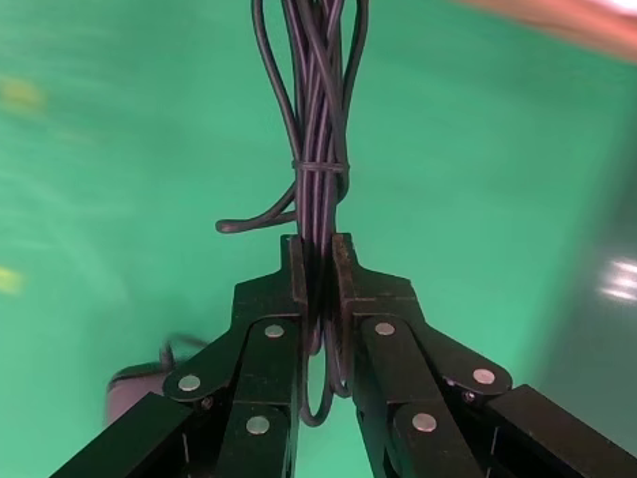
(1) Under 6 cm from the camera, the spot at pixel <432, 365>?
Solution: no
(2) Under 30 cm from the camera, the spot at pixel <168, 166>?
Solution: yes
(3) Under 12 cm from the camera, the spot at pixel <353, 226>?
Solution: no
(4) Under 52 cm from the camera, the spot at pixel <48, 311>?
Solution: yes
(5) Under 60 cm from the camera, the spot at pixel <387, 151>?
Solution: yes
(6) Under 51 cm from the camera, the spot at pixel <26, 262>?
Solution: yes
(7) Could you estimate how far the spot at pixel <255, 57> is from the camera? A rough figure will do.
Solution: Estimated at 22 cm.
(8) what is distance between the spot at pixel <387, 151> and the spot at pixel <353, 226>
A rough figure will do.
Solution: They're about 3 cm apart.
